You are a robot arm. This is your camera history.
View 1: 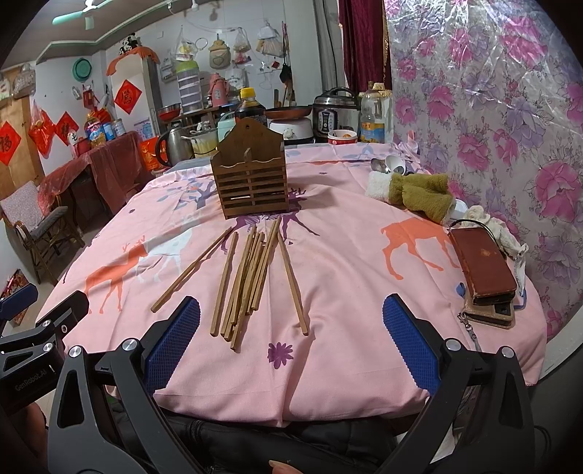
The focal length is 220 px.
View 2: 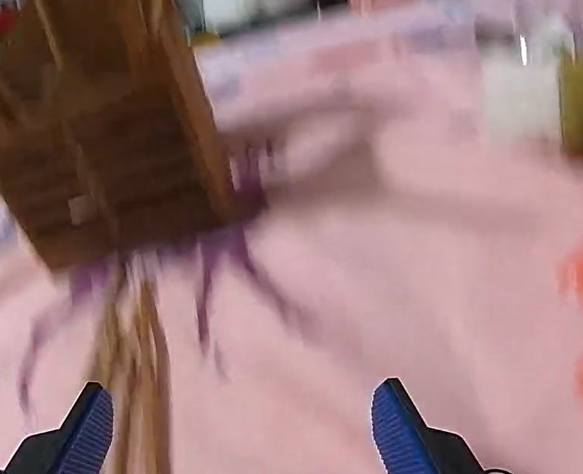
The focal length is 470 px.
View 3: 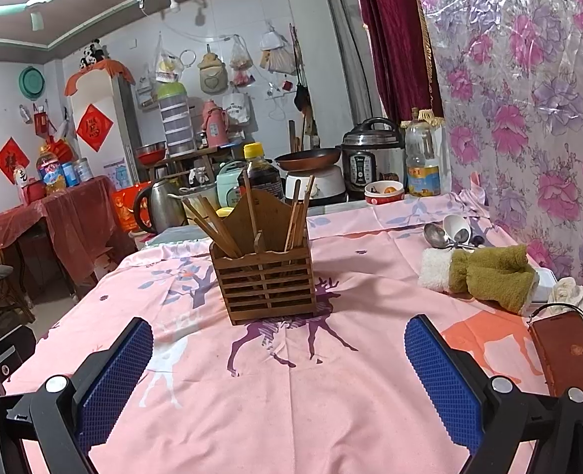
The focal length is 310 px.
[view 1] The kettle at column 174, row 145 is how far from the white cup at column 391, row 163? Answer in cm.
Roughly 105.0 cm
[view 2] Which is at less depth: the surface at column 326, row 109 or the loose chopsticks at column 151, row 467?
The loose chopsticks at column 151, row 467
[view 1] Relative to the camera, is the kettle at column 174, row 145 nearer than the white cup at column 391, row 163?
No
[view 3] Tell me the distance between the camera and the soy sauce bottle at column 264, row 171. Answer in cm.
Roughly 51.1 cm
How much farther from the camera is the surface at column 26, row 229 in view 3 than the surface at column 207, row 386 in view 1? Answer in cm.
116.2 cm
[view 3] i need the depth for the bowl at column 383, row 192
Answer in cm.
Roughly 90.7 cm
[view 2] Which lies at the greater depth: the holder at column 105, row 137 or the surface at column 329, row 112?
The surface at column 329, row 112
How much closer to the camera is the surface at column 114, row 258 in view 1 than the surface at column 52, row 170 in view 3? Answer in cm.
116.0 cm
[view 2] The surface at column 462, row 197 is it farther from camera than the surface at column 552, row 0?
No
